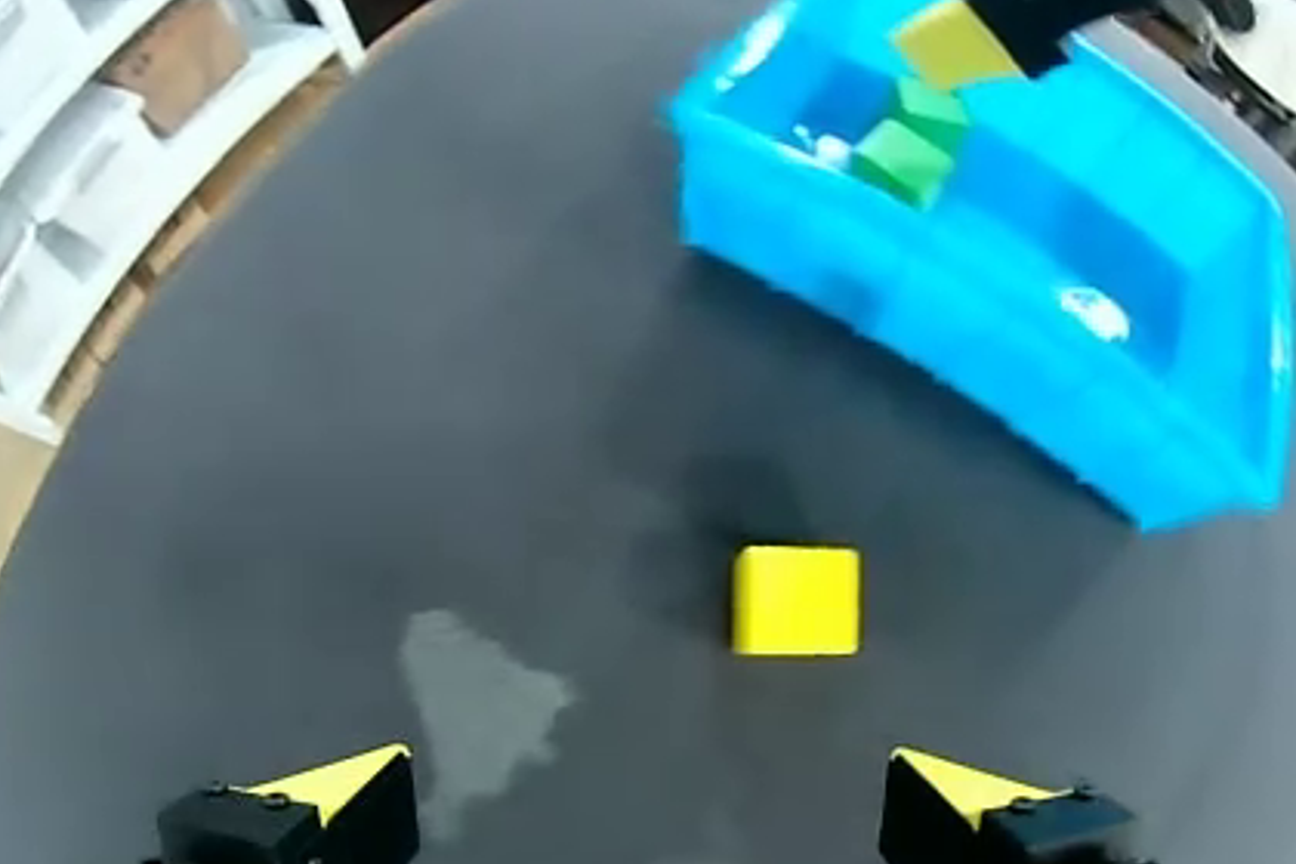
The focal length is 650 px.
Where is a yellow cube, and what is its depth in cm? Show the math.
Location: (797, 594)
Endpoints: (735, 601), (859, 601)
Span in pixels = 859 - 735 = 124 px
Physical span ≈ 3.5 cm
Depth = focal length · physical span / span in pixels = 650 · 3.5 / 124 = 18.3 cm
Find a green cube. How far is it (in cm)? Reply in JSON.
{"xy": [908, 168], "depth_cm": 19.9}
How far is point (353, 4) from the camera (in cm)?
101.0
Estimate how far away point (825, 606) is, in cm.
17.5
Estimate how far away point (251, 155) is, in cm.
107.4
